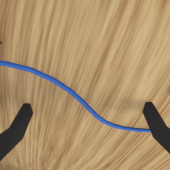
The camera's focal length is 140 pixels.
Question: The surface at (128, 55) and the surface at (11, 14): distance?
Options: 90 millimeters | 186 millimeters | 384 millimeters
Answer: 90 millimeters

Question: what is distance of the surface at (11, 14) to the camera
Options: 38 millimeters | 82 millimeters | 176 millimeters | 18 millimeters
Answer: 82 millimeters

Question: camera to the surface at (59, 51) distance pls
Options: 97 millimeters | 58 millimeters | 35 millimeters
Answer: 97 millimeters

Question: What's the camera's distance to the surface at (128, 55)?
Options: 97 millimeters | 59 millimeters | 159 millimeters | 36 millimeters
Answer: 97 millimeters

Question: depth from camera for the surface at (116, 87)
Options: 465 millimeters | 227 millimeters | 111 millimeters
Answer: 111 millimeters

Question: How far off is the surface at (31, 9) from the surface at (116, 87)?
Options: 86 millimeters | 213 millimeters | 135 millimeters
Answer: 86 millimeters

Question: Depth of the surface at (31, 9) from the viewer?
Options: 116 millimeters | 81 millimeters
Answer: 81 millimeters

